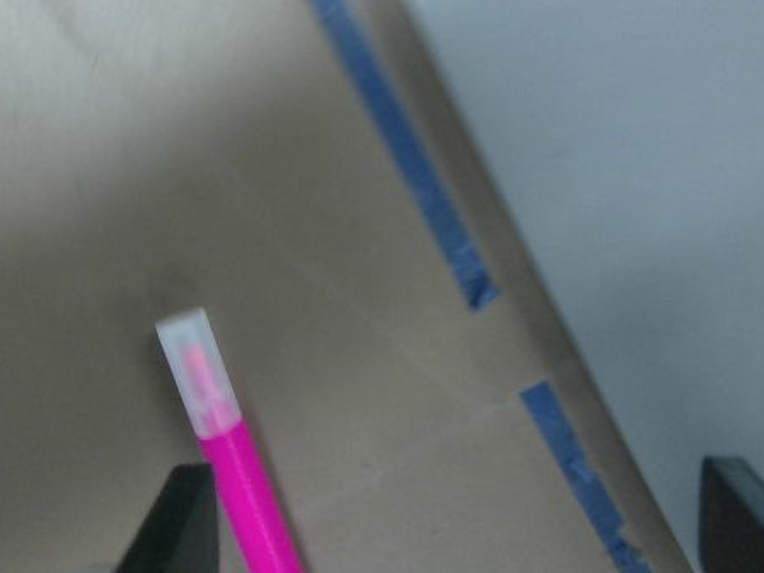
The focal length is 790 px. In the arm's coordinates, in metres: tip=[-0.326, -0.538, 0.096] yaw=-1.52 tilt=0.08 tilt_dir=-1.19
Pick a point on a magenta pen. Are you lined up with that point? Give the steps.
Magenta pen: pixel (188, 340)
Spot straight below the gripper: (410, 347)
Error right in the image ≈ -0.069 m
Error up in the image ≈ 0.006 m
Image right, in the arm's axes = (cos(yaw), sin(yaw)) = (cos(-1.52), sin(-1.52)) = (0.051, -0.999)
Image up, in the arm's axes = (-sin(yaw), cos(yaw)) = (0.999, 0.051)
Move = error right × image right + error up × image up = -0.069 × (0.051, -0.999) + 0.006 × (0.999, 0.051) = (0.002, 0.069) m
Target = tip + move = (-0.326, -0.538) + (0.002, 0.069) = (-0.324, -0.469) m
Distance to move = √(0.002² + 0.069²) = 0.069 m
Lined up (within 0.02 m)? 0.069 ≥ 0.02, so no
